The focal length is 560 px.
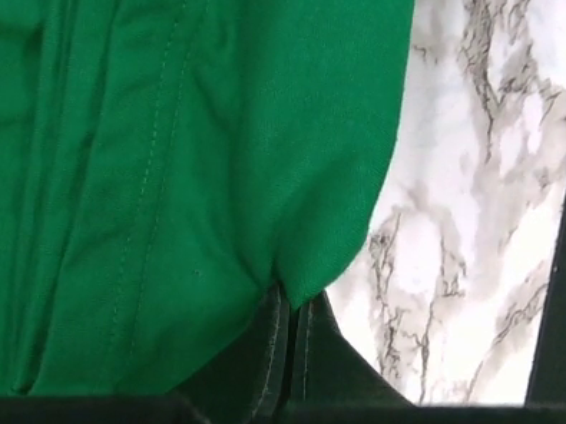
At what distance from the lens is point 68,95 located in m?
0.143

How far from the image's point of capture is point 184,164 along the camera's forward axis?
15.5cm

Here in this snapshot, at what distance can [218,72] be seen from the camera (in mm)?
151

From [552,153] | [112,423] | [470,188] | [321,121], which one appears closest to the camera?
[112,423]

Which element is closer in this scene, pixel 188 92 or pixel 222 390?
pixel 222 390

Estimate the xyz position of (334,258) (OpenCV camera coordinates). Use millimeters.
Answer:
(12, 11, 129)

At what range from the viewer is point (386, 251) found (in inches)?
8.77

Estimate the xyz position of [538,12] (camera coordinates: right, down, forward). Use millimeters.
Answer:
(112, -88, 241)

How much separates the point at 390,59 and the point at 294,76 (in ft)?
0.084

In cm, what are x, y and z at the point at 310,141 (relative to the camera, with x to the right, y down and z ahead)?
(0.7, -1.7, 13.6)

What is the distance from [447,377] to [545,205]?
0.316 ft

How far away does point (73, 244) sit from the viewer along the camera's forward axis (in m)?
0.146

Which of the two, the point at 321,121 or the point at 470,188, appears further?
the point at 470,188

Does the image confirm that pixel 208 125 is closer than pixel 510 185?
Yes

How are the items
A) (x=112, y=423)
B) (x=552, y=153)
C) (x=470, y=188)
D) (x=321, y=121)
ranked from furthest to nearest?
1. (x=552, y=153)
2. (x=470, y=188)
3. (x=321, y=121)
4. (x=112, y=423)

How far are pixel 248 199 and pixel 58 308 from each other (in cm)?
5.6

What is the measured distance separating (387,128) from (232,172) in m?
0.041

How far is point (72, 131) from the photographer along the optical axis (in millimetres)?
145

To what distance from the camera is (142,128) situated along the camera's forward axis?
0.494ft

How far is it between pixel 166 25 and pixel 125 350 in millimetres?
86

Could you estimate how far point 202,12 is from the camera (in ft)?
0.498

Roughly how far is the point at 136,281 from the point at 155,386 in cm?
3.1

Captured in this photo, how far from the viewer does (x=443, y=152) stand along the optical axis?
0.229 m
